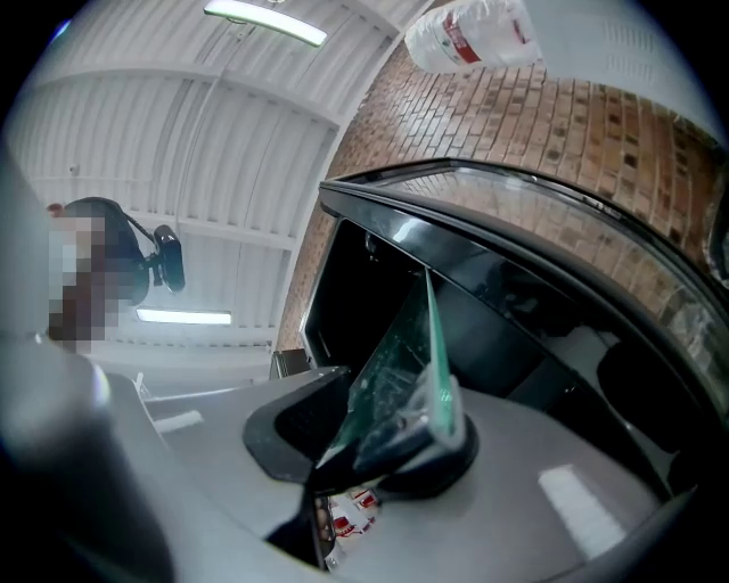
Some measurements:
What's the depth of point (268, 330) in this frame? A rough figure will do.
265cm, roughly.
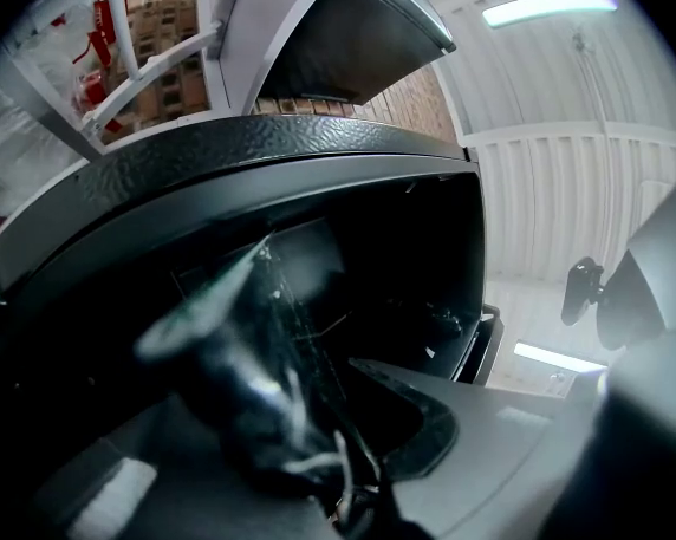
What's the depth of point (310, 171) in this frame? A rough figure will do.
6cm, roughly.
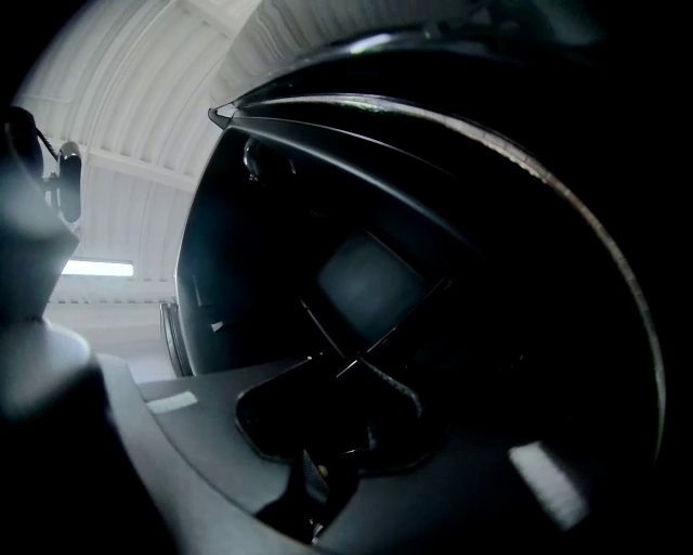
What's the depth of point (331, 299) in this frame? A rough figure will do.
44cm, roughly.
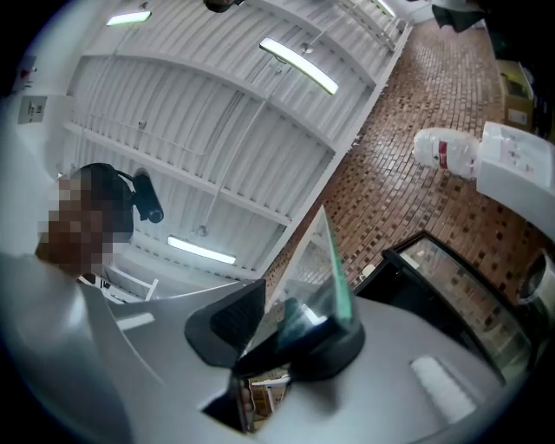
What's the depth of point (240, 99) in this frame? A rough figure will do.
138cm, roughly.
